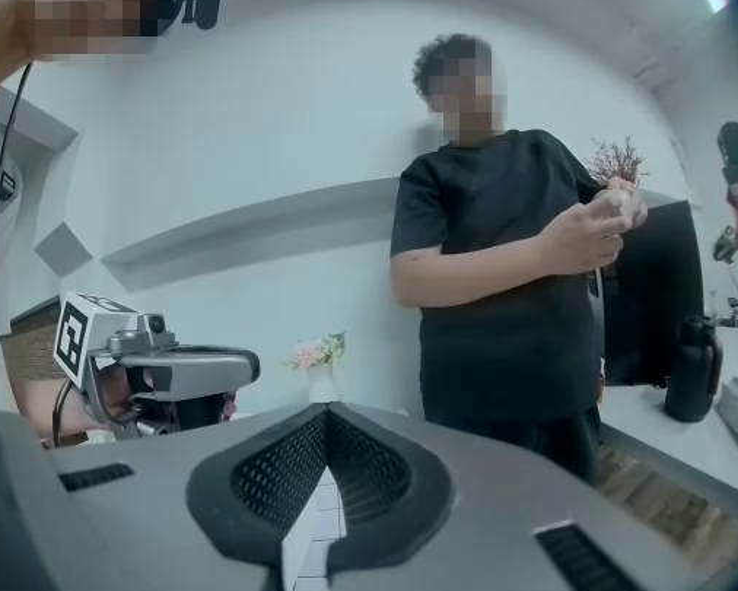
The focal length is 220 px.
1. Could you estimate how far the spot at pixel [164, 393] is from the camera (cm)?
Measured from the camera, the spot at pixel [164, 393] is 11.5 cm away.
2. Could you estimate how far the spot at pixel [295, 91] is from the camera (cm)?
Measured from the camera, the spot at pixel [295, 91] is 62.3 cm away.
3. Could you estimate how far the spot at pixel [309, 121] is from the camera (cm)?
Measured from the camera, the spot at pixel [309, 121] is 62.2 cm away.
4. Could you estimate how far the spot at pixel [343, 210] is from the camera (cm)?
Measured from the camera, the spot at pixel [343, 210] is 78.3 cm away.
5. Could you estimate how far the spot at pixel [353, 413] is from the camera (cm)?
Measured from the camera, the spot at pixel [353, 413] is 9.5 cm away.
